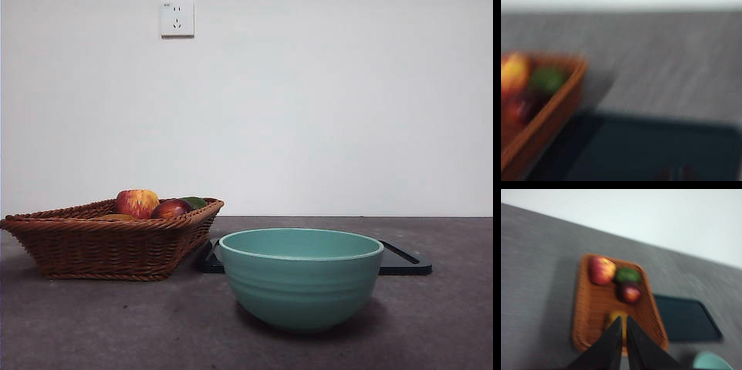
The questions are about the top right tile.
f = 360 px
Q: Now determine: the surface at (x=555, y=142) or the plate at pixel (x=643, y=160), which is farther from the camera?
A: The surface at (x=555, y=142) is the farther one.
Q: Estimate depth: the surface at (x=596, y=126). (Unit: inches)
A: Depth: 21.8 in.
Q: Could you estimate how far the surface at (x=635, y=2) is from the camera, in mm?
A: Somewhere near 839 mm.
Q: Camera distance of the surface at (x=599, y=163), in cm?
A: That's 49.3 cm.
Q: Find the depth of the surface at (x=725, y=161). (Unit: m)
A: Its depth is about 0.434 m.
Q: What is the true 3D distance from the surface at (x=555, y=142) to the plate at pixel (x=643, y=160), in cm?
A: Looks like 14.6 cm.
